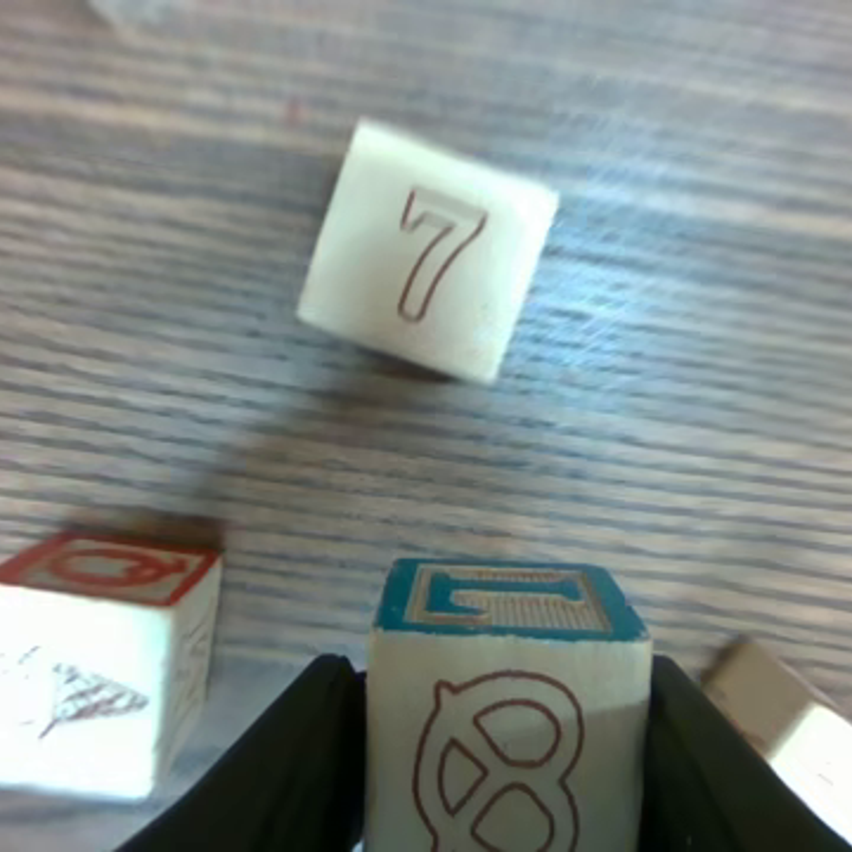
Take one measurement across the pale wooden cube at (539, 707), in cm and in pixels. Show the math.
Actual size ~ 2.9 cm
Opposite edges: (367, 705), (646, 709)
Apparent size = sqrt((646 - 367)**2 + (709 - 705)**2) = 279 px
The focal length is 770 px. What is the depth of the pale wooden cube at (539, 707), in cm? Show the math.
Distance = focal length * actual size / apparent size = 770 * 2.9 / 279 = 8.0 cm
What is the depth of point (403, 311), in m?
0.108
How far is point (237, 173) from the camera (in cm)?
13.4
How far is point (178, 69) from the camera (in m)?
0.132
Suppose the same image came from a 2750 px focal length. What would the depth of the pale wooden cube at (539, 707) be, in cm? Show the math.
Distance = focal length * actual size / apparent size = 2750 * 2.9 / 279 = 28.6 cm
